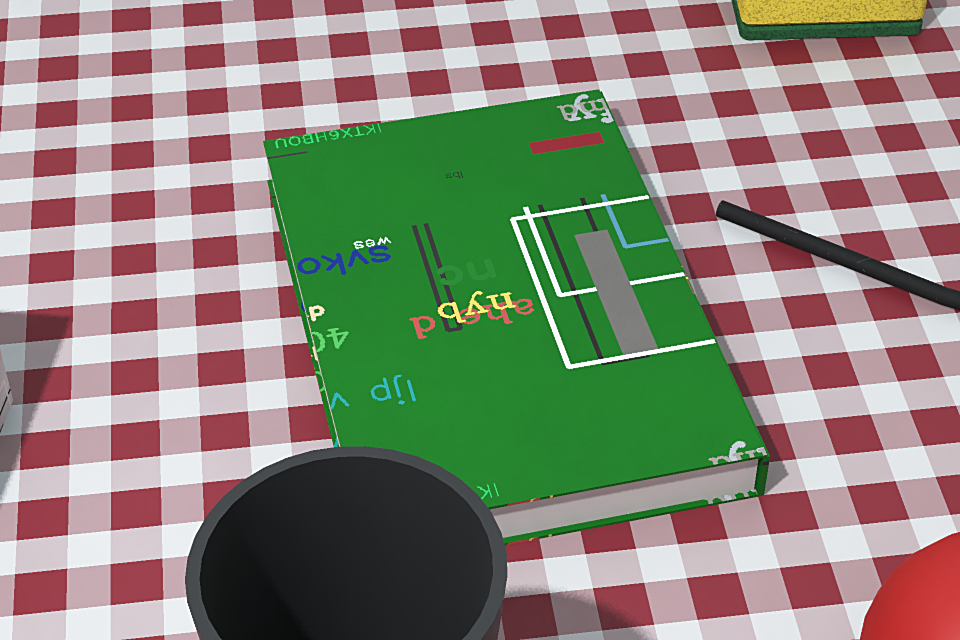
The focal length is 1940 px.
At what distance from the camera does the book at (x=512, y=314) appear? A rough figure will do.
59 cm
Give the depth of the surface at (x=654, y=323) relative to the camera. A rough figure will do.
58 cm
Please give distance of the surface at (x=239, y=476) from the book at (x=512, y=314). A rough figure will do.
10 cm
Hey, which is nearer the camera, the surface at (x=609, y=114) or the surface at (x=274, y=557)?
The surface at (x=274, y=557)
